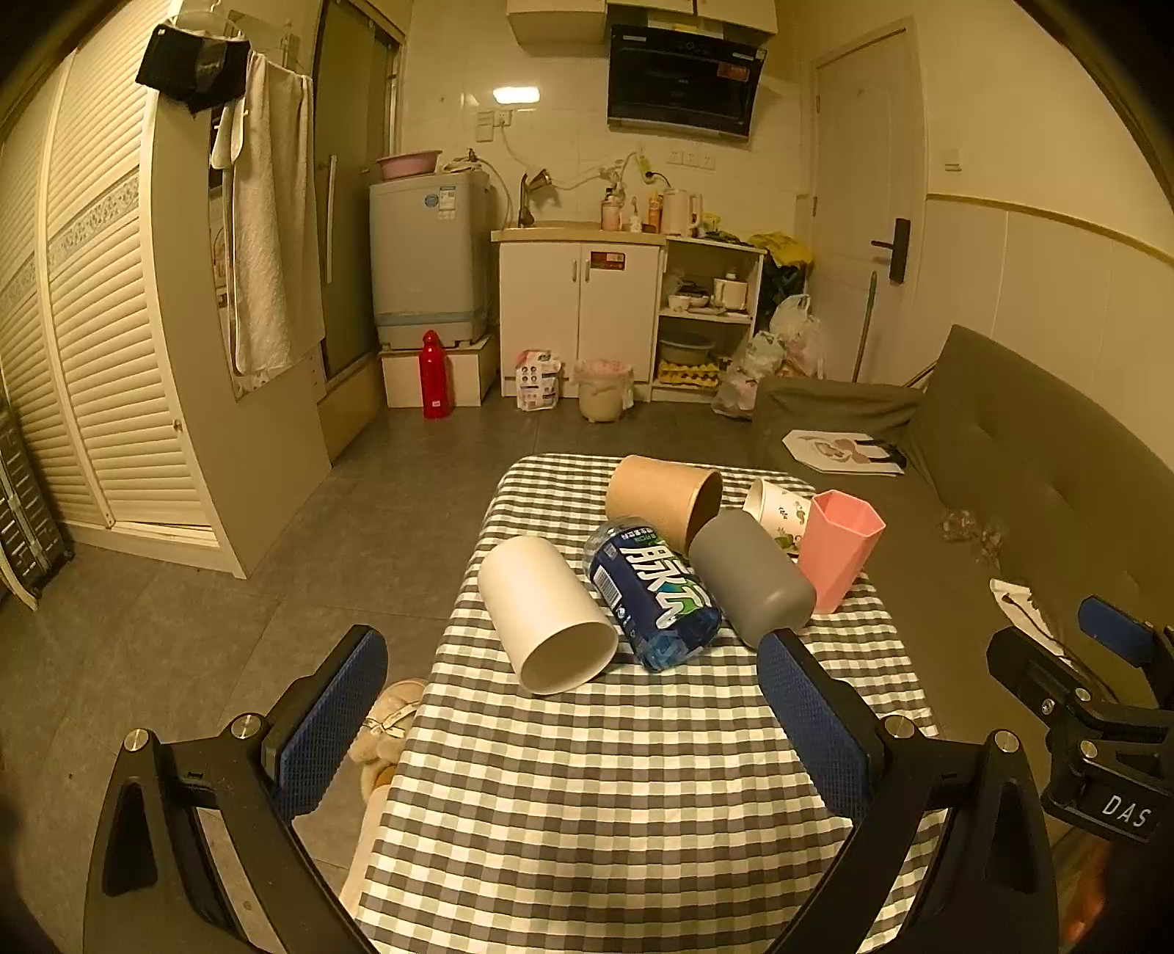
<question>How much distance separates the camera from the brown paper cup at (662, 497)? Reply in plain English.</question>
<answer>The depth is 38.2cm.</answer>
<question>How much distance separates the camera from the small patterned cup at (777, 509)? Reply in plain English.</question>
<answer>The depth is 38.9cm.</answer>
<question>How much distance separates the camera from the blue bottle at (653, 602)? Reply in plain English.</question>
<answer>The depth is 28.5cm.</answer>
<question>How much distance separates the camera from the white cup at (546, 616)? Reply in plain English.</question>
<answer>The depth is 26.7cm.</answer>
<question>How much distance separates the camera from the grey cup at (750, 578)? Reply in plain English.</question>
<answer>The depth is 31.1cm.</answer>
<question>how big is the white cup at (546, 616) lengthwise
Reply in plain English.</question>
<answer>Probably 11.7cm.</answer>
